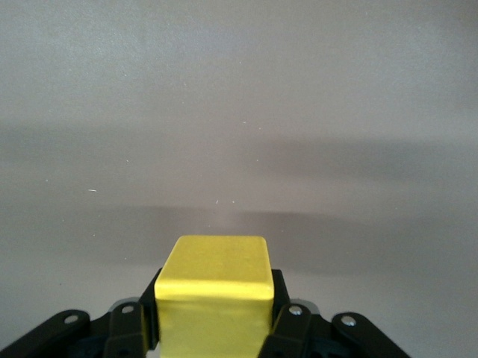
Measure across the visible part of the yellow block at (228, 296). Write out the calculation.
Actual size ≈ 5.0 cm
Edges: (155, 296), (272, 296)
Size in pixels = 272 − 155 = 117 px
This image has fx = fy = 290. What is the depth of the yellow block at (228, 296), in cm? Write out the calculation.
Distance = focal length × actual size ÷ size in pixels = 290 × 5.0 ÷ 117 = 12.4 cm
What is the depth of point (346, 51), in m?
0.209
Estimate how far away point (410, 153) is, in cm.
22.8
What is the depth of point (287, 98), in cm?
22.0
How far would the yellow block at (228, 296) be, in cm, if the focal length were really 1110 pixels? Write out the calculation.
Distance = focal length × actual size ÷ size in pixels = 1110 × 5.0 ÷ 117 = 47.4 cm
